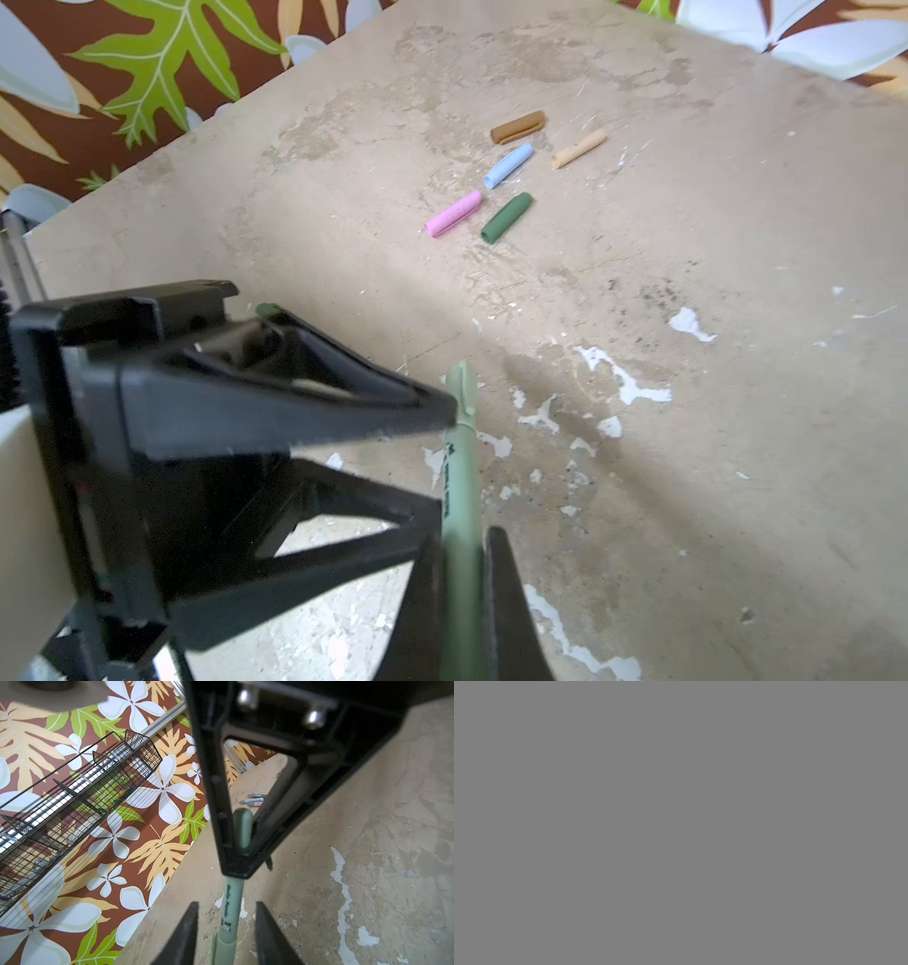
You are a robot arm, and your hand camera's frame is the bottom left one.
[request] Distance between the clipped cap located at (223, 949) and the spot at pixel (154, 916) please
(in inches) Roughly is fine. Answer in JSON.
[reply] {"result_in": 18}
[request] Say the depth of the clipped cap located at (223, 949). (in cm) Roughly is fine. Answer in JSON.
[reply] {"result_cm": 9}
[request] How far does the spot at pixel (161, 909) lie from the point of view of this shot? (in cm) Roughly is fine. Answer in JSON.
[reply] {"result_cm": 47}
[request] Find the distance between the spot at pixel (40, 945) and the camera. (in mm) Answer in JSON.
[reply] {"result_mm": 412}
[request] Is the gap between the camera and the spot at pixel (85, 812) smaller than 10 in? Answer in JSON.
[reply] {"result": false}
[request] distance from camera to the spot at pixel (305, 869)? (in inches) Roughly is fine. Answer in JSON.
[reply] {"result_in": 9}
